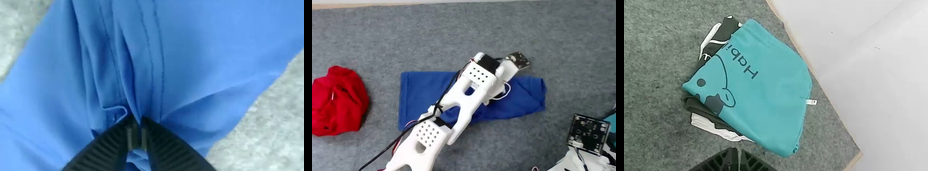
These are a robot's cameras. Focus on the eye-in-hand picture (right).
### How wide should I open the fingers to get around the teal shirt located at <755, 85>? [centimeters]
about 14 cm

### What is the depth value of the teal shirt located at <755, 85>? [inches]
about 12 in

